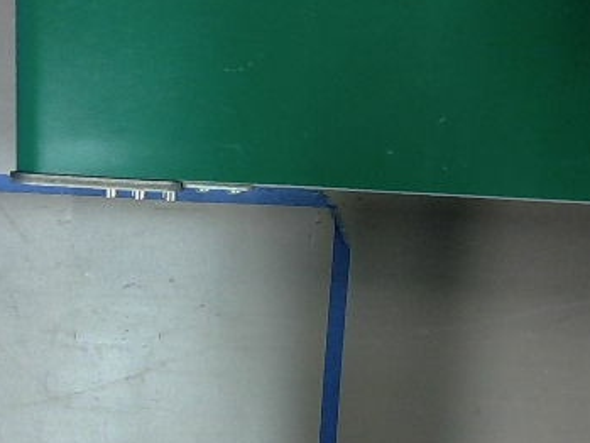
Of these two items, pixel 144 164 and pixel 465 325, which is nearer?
pixel 144 164

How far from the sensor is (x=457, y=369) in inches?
18.06

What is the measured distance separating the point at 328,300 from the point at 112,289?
0.12 m

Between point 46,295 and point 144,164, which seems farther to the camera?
point 46,295

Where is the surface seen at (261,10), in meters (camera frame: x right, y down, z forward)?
(-0.016, -0.096, 0.367)

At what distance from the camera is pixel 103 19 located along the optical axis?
0.36m

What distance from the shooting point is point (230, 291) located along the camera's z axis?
448mm

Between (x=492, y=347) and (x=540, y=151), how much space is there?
0.13 metres

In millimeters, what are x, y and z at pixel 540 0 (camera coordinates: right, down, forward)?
(112, -101, 373)

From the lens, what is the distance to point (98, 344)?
448mm

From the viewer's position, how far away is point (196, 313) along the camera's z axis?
17.67 inches

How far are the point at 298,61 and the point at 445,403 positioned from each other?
0.22 metres

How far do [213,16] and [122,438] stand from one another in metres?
0.25

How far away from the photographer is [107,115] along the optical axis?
0.37 meters

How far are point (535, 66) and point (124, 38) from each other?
0.626 ft

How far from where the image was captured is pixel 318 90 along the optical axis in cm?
37.1

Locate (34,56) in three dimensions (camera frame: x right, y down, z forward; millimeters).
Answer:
(-120, -76, 364)

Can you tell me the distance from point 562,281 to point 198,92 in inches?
9.32

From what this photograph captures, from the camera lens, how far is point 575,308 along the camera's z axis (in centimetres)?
45.8

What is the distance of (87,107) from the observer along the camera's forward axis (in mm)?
367
